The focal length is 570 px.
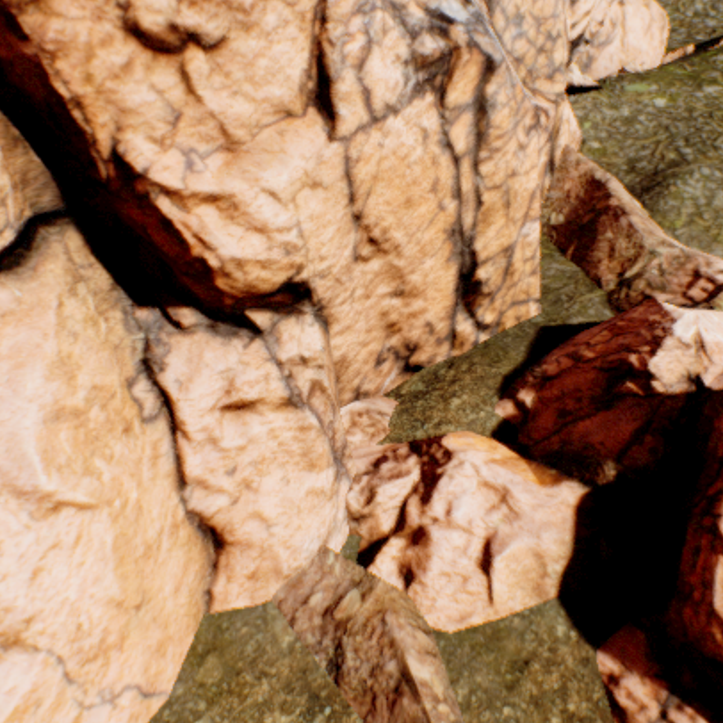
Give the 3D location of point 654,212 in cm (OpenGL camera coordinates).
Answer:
(1426, 727, -2649)

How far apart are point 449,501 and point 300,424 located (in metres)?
4.81

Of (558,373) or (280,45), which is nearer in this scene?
(280,45)

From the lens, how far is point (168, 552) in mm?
14443

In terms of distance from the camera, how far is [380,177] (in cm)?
1467

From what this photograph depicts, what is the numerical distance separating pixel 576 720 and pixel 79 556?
38.0 feet

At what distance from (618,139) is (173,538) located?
30.2 meters

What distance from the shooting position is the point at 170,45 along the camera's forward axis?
38.1 ft

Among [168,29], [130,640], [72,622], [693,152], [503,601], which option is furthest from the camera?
[693,152]

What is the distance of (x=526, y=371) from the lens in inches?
808

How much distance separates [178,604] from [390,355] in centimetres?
972

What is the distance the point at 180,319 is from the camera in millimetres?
15112

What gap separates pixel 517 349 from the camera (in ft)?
72.9

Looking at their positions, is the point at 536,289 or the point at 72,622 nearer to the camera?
the point at 72,622

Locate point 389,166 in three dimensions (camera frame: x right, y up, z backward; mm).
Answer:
(756, 5197, -14702)

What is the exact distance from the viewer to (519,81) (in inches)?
651

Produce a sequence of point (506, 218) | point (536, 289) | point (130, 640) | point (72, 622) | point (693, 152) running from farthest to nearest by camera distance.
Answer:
point (693, 152) > point (536, 289) > point (506, 218) > point (130, 640) > point (72, 622)

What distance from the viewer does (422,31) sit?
13983 millimetres

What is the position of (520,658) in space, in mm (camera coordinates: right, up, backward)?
(3976, -7252, -14462)

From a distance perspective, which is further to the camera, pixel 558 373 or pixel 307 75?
pixel 558 373

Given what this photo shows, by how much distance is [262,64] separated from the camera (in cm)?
1263

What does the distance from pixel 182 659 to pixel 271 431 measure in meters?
5.63

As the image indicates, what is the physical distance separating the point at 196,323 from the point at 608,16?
1376 inches
